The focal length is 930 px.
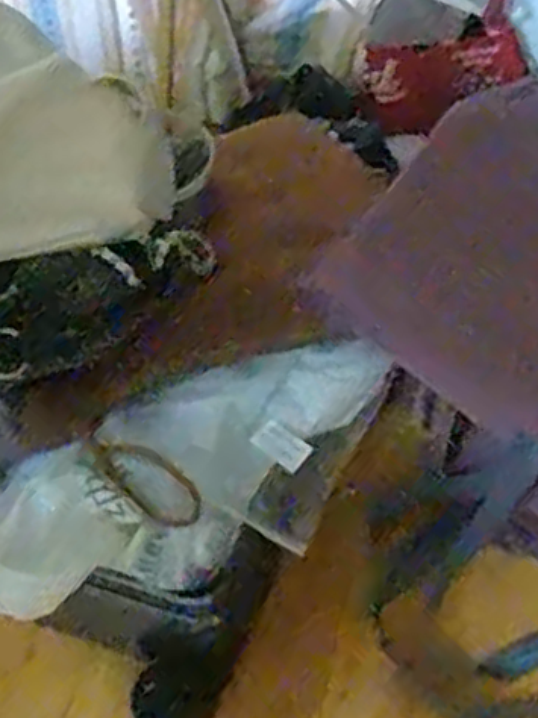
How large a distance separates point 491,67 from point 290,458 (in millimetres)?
576

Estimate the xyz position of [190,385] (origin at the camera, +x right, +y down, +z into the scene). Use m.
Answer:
(-0.066, 0.020, 0.774)

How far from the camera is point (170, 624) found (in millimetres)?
788

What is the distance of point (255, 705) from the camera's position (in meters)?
0.78

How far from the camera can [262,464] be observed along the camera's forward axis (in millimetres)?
722

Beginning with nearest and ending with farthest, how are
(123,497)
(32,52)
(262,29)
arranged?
(123,497), (32,52), (262,29)

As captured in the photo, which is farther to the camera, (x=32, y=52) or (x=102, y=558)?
(x=32, y=52)

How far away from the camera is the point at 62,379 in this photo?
76.2 cm

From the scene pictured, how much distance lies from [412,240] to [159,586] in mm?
479

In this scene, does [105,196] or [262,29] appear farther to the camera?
[262,29]

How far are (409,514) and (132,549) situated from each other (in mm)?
280

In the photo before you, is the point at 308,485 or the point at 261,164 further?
the point at 261,164

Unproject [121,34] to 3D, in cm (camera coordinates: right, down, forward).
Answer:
(-22.2, -49.4, 134.8)

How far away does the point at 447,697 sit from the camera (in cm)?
79.3

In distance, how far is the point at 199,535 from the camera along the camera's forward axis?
70.2 centimetres

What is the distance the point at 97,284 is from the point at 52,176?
105 mm

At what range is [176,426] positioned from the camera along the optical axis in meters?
0.74

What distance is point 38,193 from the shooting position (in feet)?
2.60

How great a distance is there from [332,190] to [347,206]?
0.098ft

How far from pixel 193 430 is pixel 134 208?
0.20m

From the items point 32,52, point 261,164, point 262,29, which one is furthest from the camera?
point 262,29

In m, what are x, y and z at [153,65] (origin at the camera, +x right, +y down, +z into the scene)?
(-0.170, -0.436, 1.331)

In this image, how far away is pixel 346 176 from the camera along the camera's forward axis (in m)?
1.04
